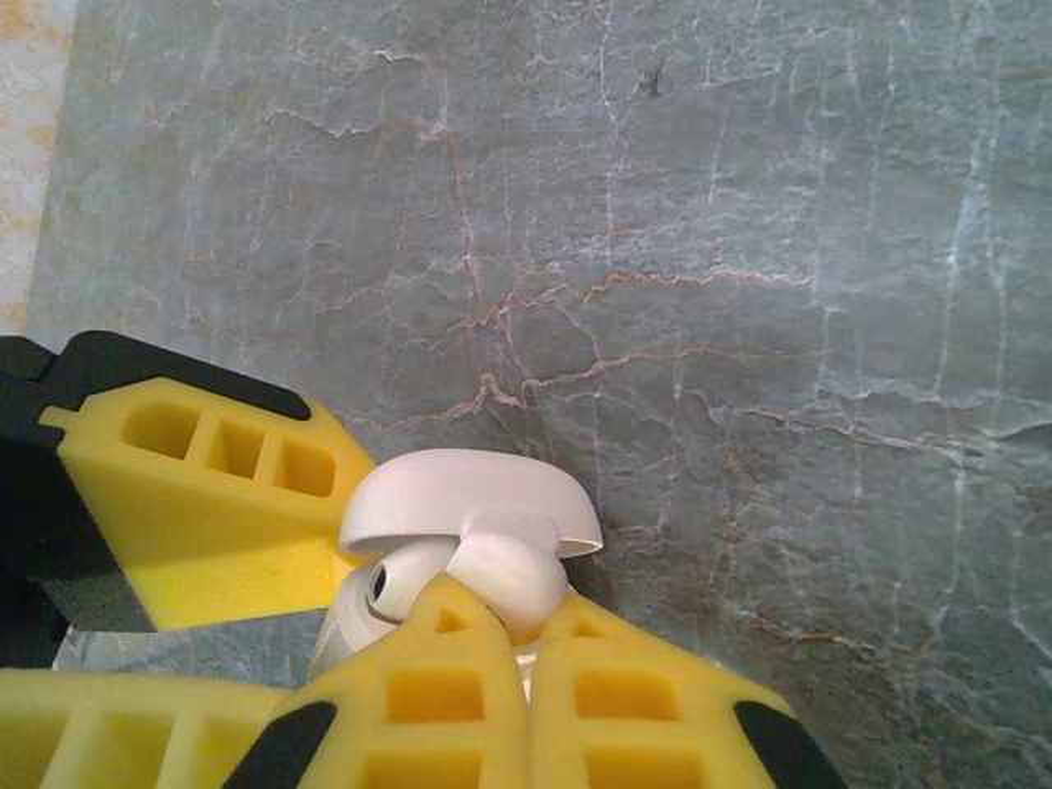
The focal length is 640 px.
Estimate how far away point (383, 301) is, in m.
0.166
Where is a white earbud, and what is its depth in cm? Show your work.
Position in the image: (411, 566)
Edge pixels: (374, 612), (433, 538)
Size in pixels = √((433 - 374)² + (612 - 538)²) = 95 px
Actual size ≈ 1.4 cm
Distance from the camera = focal length · actual size / size in pixels = 640 · 1.4 / 95 = 9.4 cm
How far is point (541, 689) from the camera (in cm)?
6.6
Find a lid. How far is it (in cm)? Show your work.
Position in the image: (433, 492)
Edge pixels: (351, 499), (591, 505)
Size in pixels = √((591 - 351)² + (505 - 499)²) = 240 px
Actual size ≈ 3.9 cm
Distance from the camera = focal length · actual size / size in pixels = 640 · 3.9 / 240 = 10.4 cm
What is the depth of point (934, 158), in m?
0.086
